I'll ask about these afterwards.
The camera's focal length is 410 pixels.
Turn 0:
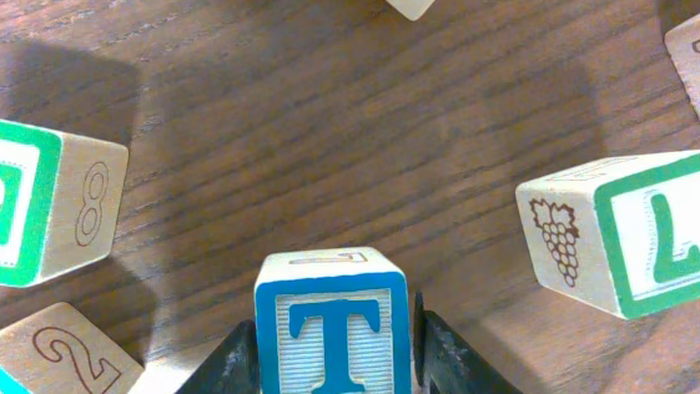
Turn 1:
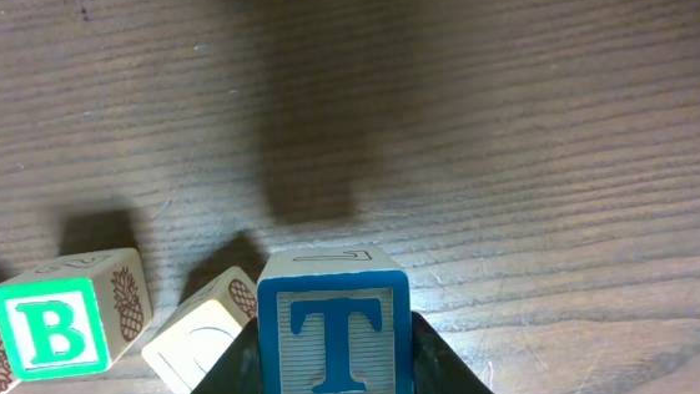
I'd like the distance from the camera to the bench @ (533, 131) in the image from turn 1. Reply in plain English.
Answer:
The bench @ (533, 131) in the image from turn 1 sits about 14.0 centimeters away.
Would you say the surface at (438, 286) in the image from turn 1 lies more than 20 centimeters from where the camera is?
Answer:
No
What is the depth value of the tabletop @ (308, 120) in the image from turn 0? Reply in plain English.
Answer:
It's roughly 10.6 centimeters from the lens.
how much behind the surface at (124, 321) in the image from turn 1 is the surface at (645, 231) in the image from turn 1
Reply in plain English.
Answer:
2.3 centimeters farther.
